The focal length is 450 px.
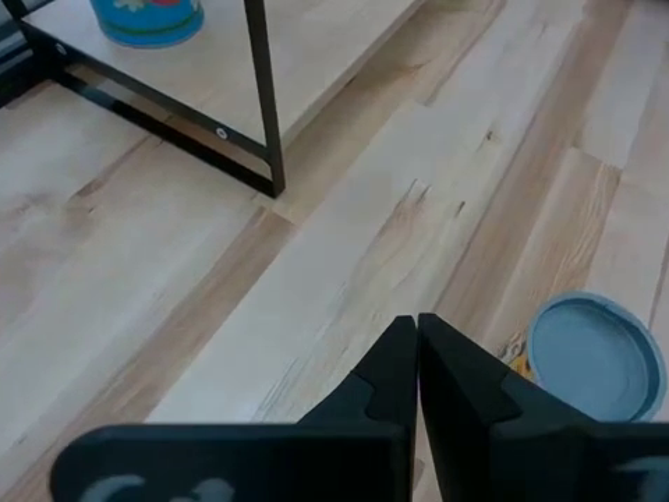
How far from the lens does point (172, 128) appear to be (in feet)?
1.077

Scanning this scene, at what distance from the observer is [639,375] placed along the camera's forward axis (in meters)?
0.195

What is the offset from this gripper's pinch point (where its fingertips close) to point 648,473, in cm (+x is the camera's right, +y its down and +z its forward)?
(0.5, -0.2, -7.4)

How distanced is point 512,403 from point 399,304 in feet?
0.674

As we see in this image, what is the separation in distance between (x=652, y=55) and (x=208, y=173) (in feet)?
1.376

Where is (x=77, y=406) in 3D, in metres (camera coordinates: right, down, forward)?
(-0.127, 0.077, 0.233)

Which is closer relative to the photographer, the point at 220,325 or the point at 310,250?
the point at 220,325

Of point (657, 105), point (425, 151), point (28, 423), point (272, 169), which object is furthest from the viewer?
point (657, 105)

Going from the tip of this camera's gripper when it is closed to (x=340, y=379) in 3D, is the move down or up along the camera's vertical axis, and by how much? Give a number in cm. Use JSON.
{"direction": "down", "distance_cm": 4.9}

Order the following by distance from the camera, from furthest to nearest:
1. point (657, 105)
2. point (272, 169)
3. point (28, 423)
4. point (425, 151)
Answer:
1. point (657, 105)
2. point (425, 151)
3. point (272, 169)
4. point (28, 423)

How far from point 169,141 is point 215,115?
0.065 m

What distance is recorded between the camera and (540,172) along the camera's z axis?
0.323m

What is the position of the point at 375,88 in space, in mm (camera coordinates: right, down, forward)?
(33, -130, 360)

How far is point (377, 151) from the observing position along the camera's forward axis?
1.073 feet

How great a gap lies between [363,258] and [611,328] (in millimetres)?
141

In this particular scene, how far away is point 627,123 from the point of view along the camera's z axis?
353 mm

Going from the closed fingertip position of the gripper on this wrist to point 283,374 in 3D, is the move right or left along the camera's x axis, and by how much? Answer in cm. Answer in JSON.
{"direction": "left", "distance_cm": 4.6}

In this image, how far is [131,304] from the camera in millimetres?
261

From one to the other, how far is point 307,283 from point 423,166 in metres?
0.123

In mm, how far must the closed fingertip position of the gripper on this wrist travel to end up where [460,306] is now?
168

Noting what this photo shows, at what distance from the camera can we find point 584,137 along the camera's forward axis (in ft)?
1.128

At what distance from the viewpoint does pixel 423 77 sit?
14.57 inches

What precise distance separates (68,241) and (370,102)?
227 mm

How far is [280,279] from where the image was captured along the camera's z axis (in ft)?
0.893

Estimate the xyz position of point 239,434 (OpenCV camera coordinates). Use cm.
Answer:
(-0.7, 1.4, 3.6)

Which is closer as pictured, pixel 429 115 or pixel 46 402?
pixel 46 402

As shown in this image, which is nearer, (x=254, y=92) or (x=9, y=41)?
(x=254, y=92)
